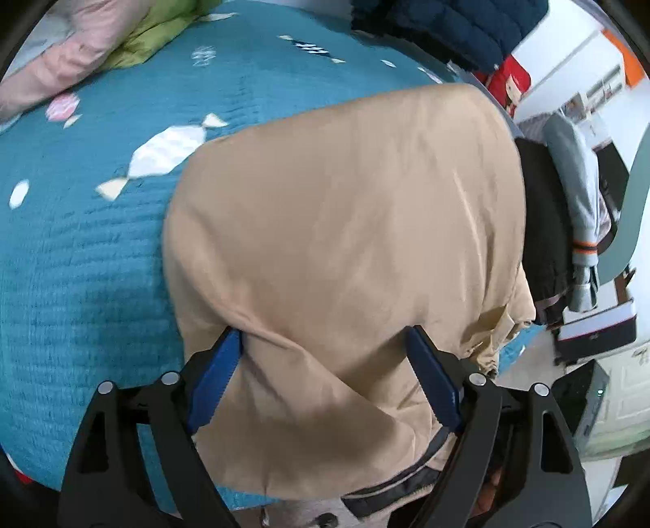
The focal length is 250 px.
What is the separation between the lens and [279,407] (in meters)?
0.10

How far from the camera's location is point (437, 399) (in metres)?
0.07

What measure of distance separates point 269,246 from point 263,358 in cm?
5.0

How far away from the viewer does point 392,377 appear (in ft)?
0.38

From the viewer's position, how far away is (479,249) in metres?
0.13

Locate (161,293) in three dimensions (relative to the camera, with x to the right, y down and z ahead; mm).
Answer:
(-135, 26, 172)

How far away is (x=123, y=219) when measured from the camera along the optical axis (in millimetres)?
174

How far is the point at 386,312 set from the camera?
0.11 metres

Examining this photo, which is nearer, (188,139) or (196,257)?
(196,257)

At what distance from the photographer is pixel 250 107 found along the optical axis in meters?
0.28

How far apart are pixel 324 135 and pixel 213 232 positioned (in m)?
0.07

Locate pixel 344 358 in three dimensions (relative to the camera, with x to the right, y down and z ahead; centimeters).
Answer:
(0.9, 4.5, 11.2)

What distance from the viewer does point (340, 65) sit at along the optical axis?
40.6cm

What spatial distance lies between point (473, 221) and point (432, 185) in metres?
0.04

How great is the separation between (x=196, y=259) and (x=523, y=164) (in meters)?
0.44

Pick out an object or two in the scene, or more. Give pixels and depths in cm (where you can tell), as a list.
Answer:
- navy quilted coat [447,29]
- tan jacket [349,227]: 10.8 cm
- teal quilted bed [81,243]

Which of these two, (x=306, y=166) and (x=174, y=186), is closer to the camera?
(x=306, y=166)

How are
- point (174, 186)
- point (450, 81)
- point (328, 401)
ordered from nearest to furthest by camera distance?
point (328, 401)
point (174, 186)
point (450, 81)
